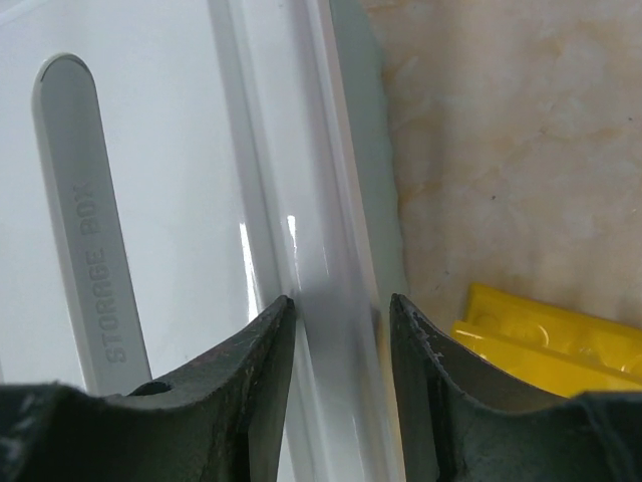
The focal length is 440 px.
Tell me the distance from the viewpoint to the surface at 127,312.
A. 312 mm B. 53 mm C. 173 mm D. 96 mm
C. 173 mm
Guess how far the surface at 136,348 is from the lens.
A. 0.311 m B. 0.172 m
B. 0.172 m
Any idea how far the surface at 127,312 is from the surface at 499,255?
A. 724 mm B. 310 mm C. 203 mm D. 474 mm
C. 203 mm
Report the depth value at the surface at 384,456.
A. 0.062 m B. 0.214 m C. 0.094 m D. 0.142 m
D. 0.142 m
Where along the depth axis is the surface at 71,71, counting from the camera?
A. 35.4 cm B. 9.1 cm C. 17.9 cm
C. 17.9 cm
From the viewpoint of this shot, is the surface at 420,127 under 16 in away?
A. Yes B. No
A. Yes
